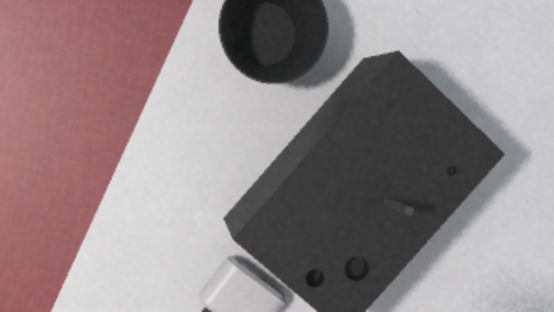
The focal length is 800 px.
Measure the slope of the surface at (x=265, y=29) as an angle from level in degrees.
0 degrees
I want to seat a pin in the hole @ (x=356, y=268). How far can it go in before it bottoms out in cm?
1 centimeter
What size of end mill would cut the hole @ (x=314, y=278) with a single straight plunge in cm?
1 centimeter
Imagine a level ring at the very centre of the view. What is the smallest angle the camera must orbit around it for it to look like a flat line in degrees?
82 degrees
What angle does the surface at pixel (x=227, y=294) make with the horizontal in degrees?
2 degrees
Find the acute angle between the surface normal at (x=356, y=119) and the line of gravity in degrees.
1 degree
